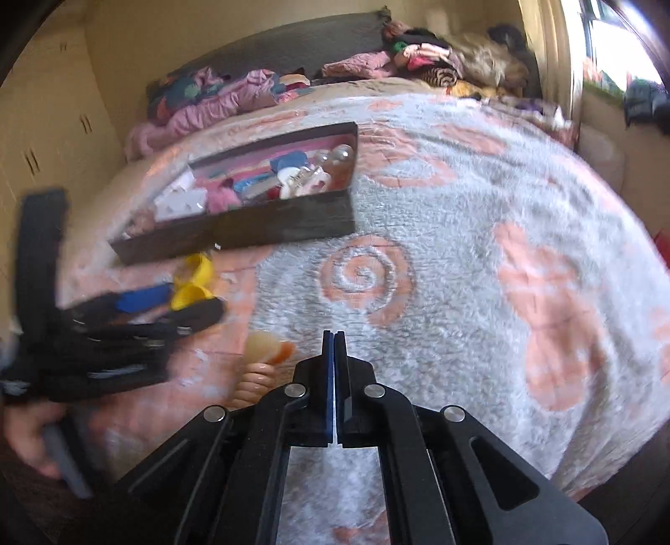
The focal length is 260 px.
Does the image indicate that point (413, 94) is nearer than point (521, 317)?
No

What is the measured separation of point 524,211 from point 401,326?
166 millimetres

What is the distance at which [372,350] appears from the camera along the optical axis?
0.135m

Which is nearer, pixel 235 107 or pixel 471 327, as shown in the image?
pixel 471 327

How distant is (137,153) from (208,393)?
1825 mm

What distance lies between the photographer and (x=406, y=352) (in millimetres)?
129

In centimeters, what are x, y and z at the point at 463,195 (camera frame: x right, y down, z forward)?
(12.1, -7.3, 20.8)

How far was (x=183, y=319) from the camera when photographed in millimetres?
129

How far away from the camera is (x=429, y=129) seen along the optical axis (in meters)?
0.370

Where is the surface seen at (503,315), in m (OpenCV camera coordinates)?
(0.100, 0.023, 0.126)

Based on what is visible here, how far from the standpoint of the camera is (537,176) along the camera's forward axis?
8.56 inches

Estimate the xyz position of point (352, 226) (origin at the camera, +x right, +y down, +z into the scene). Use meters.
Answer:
(0.015, -0.037, 0.196)

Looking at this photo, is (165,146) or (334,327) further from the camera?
(165,146)

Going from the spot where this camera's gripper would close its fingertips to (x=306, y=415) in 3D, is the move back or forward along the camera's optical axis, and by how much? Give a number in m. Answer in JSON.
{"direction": "back", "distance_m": 0.060}

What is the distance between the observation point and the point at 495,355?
113 millimetres

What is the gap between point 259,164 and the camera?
1.198 feet

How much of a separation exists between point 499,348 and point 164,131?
1.722m

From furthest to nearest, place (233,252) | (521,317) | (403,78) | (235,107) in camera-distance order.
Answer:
(403,78), (235,107), (233,252), (521,317)

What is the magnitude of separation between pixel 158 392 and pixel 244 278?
0.371 ft

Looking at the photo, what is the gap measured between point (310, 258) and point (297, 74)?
198.2cm

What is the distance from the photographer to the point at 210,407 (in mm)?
64

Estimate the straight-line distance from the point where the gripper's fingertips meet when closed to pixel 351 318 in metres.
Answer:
0.027

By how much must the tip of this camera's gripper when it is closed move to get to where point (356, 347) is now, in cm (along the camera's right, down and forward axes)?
(1.2, 0.4, 0.9)

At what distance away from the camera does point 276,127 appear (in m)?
0.563

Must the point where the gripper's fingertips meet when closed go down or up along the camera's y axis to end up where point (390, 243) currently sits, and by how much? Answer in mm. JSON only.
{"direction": "up", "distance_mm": 59}

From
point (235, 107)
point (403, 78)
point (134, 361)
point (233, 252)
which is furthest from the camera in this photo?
point (403, 78)
